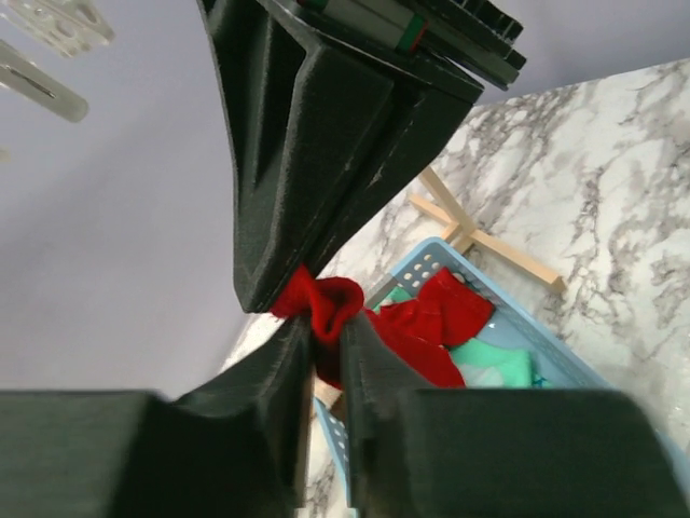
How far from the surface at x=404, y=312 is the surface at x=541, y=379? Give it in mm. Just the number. 148
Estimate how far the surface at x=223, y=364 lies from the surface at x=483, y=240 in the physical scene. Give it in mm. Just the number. 506
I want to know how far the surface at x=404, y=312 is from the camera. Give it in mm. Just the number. 459
